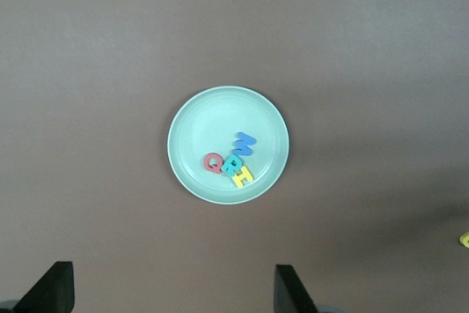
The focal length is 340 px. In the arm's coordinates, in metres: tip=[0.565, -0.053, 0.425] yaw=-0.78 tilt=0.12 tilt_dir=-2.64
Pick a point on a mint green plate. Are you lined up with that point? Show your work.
Mint green plate: at (206, 126)
Where the gripper would land: (198, 138)
Error right in the image ≈ 0.014 m
Error up in the image ≈ 0.020 m
Image right, in the arm's axes = (cos(yaw), sin(yaw)) = (cos(-0.78), sin(-0.78)) = (0.711, -0.703)
Image up, in the arm's axes = (-sin(yaw), cos(yaw)) = (0.703, 0.711)
Move = error right × image right + error up × image up = 0.014 × (0.711, -0.703) + 0.020 × (0.703, 0.711) = (0.024, 0.004) m
Goal = tip + move = (0.565, -0.053) + (0.024, 0.004) = (0.589, -0.049) m
Length of the move = √(0.024² + 0.004²) = 0.024 m
Lined up (within 0.02 m)? 0.024 ≥ 0.02, so no
